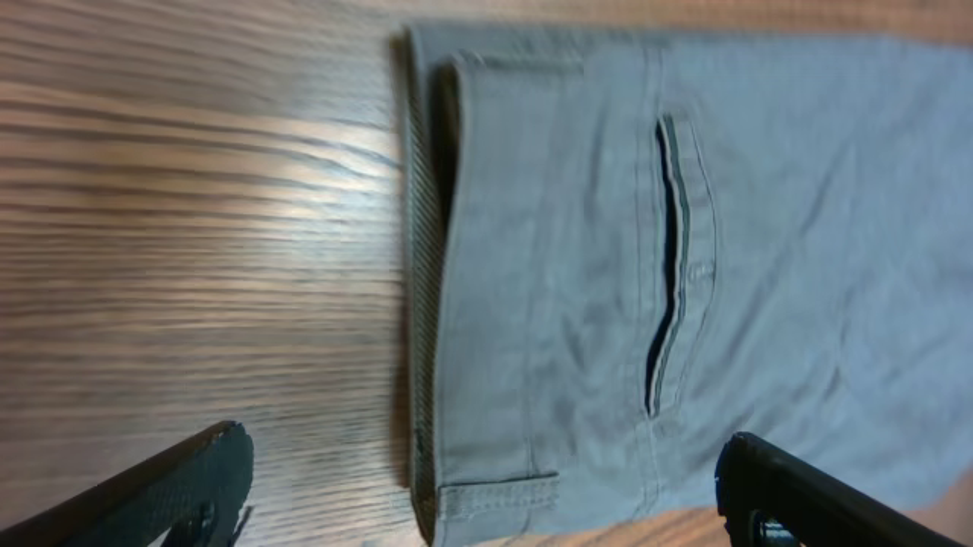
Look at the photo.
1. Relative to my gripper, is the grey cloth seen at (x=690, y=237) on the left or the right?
Should be right.
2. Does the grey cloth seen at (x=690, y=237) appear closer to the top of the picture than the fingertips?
Yes.
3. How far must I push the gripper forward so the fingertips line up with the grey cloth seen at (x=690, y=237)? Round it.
5 inches or so.
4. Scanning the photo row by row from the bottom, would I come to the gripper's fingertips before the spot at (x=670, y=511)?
No.
